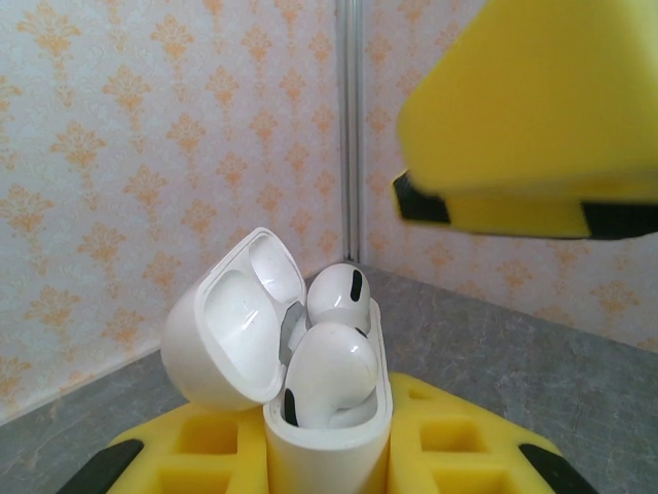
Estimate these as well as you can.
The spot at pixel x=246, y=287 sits 7.5 cm from the camera.
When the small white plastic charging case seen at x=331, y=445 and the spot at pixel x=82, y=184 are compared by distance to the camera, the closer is the small white plastic charging case seen at x=331, y=445.
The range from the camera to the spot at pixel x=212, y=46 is 57.9 cm.
